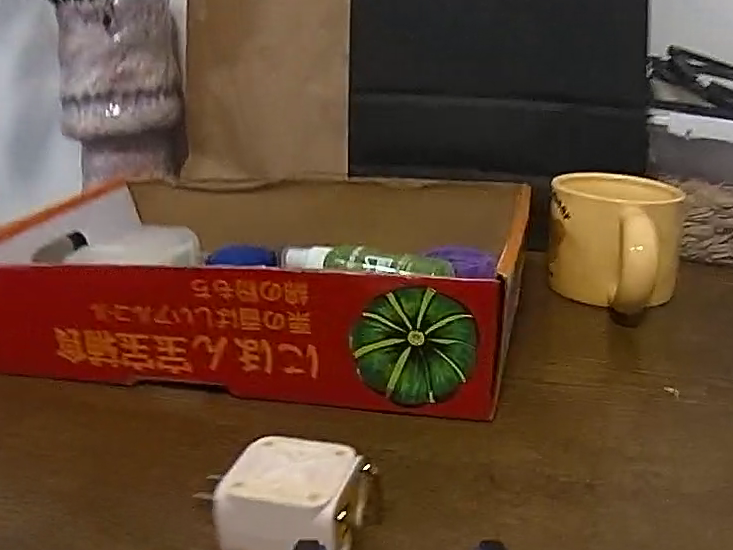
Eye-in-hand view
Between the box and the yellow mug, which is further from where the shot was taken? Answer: The yellow mug
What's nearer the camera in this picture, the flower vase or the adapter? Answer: The adapter
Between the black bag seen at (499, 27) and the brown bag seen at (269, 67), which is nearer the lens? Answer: The black bag
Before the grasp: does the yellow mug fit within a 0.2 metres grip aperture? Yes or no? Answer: Yes
